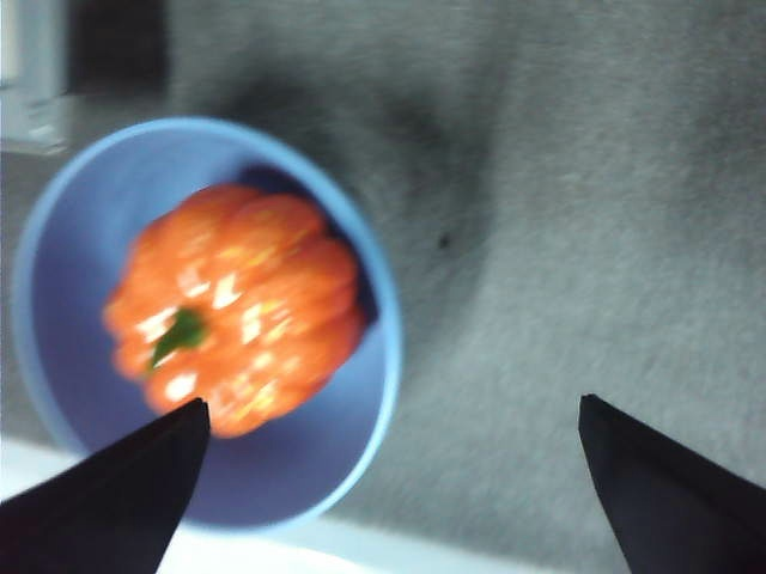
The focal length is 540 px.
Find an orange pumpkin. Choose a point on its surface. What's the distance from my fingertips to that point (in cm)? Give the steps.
Where the fingertips would meet: at (397, 414), depth ≈ 12.3 cm
Orange pumpkin: at (232, 311), depth ≈ 16.4 cm
Ahead = object depth − fingertip depth = 16.4 − 12.3 = 4.1 cm
Right of the fingertips ≈ -5.0 cm
Down from the fingertips ≈ -2.2 cm
Straight-line distance = √(ahead² + right² + down²) = √(4.1² + (-5.0)² + (-2.2)²) = 6.8 cm
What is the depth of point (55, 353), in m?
0.195
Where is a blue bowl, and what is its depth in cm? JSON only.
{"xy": [275, 475], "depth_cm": 19.5}
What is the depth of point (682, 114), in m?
0.172
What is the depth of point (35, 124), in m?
0.189
